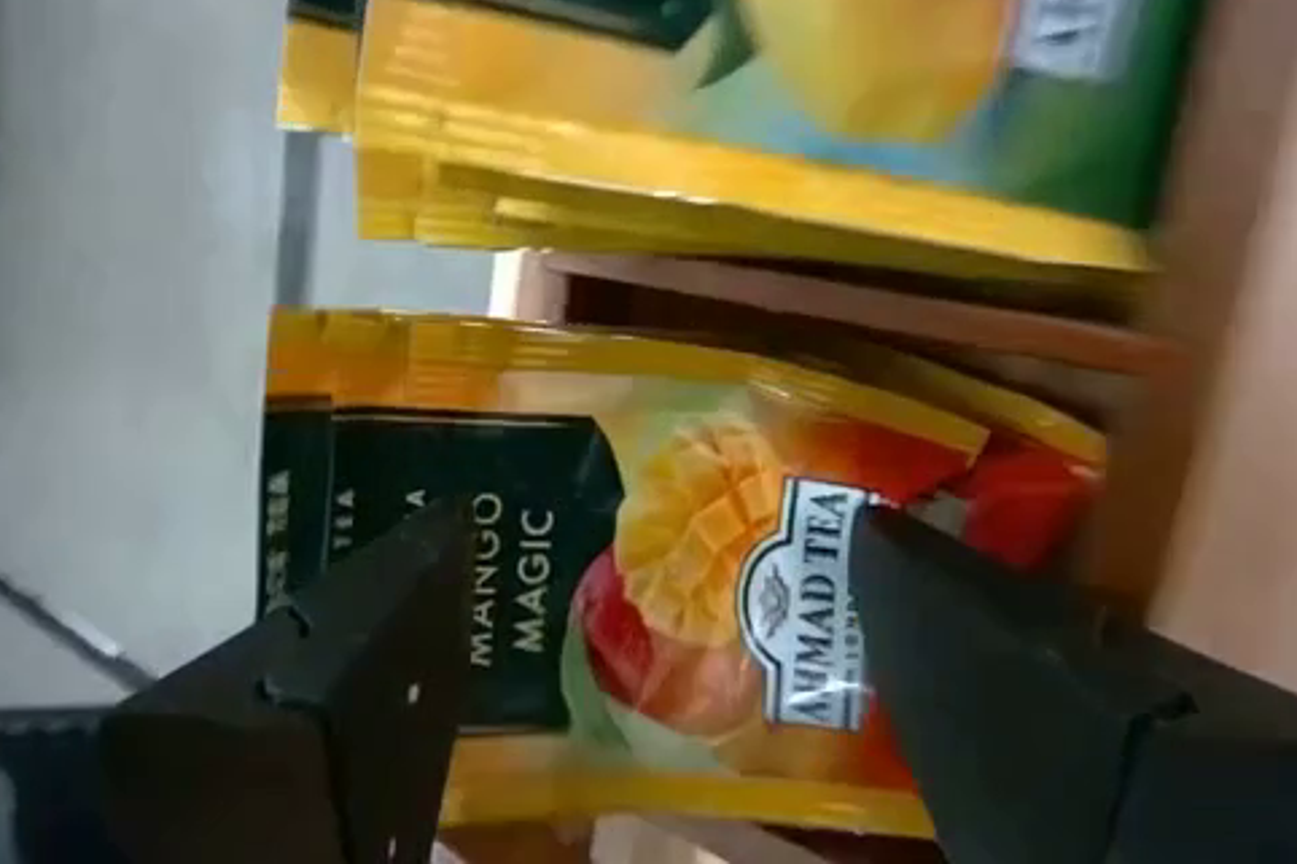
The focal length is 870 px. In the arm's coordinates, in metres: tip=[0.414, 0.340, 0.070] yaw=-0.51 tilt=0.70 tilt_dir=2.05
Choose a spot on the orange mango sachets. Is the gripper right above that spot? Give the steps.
Orange mango sachets: at (534, 555)
Spot straight below the gripper: (677, 540)
Gap right in the image ≈ -0.013 m
Gap up in the image ≈ -0.001 m
Image right, in the arm's axes = (cos(yaw), sin(yaw)) = (cos(-0.51), sin(-0.51)) = (0.873, -0.488)
Image up, in the arm's axes = (-sin(yaw), cos(yaw)) = (0.488, 0.873)
Move = gap right · image right + gap up · image up = -0.013 · (0.873, -0.488) + (-0.001) · (0.488, 0.873) = (-0.012, 0.005) m
Goal = tip + move = (0.414, 0.340) + (-0.012, 0.005) = (0.402, 0.345) m
Length of the move = √((-0.012)² + 0.005²) = 0.013 m
Lined up (within 0.02 m)? 0.013 < 0.02, so yes
